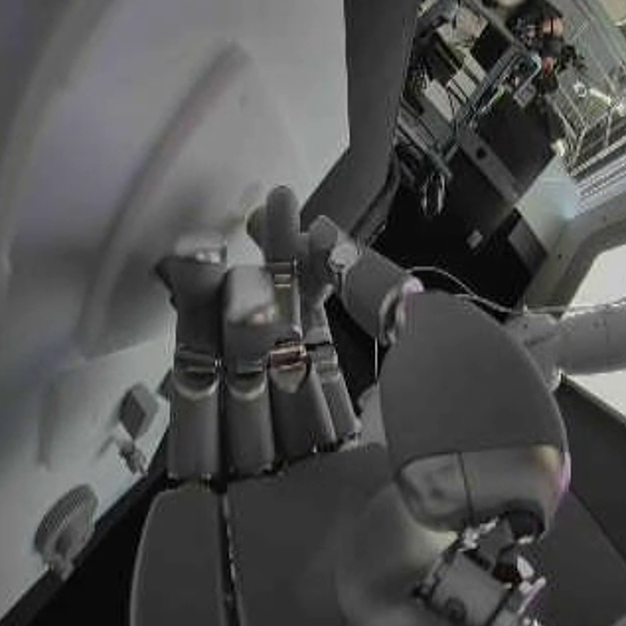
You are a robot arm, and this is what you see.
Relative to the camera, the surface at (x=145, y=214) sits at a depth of 3 in.
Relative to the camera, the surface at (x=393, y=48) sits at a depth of 6 in.
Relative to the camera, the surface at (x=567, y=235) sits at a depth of 95 in.
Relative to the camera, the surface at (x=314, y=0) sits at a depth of 3 in.
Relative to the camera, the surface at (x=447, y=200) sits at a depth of 40 in.
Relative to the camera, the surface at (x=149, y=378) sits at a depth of 6 in.
